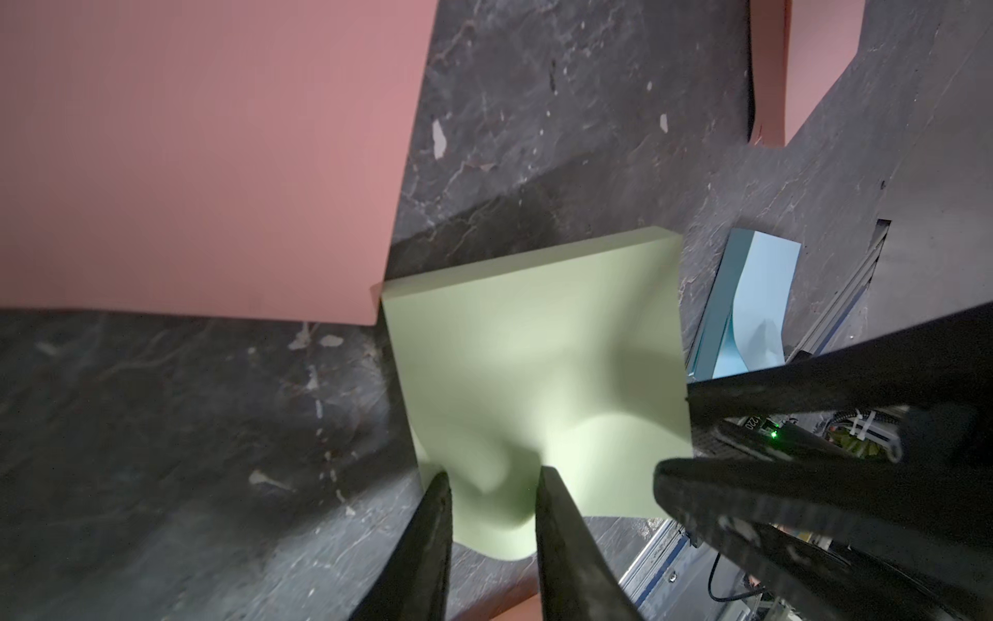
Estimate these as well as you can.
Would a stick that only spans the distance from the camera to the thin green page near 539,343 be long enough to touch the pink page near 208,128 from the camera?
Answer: yes
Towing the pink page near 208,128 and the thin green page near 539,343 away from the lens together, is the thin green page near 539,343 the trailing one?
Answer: no
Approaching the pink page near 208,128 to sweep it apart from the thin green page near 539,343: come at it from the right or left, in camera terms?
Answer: right
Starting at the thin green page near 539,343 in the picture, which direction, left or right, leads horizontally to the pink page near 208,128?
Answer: left
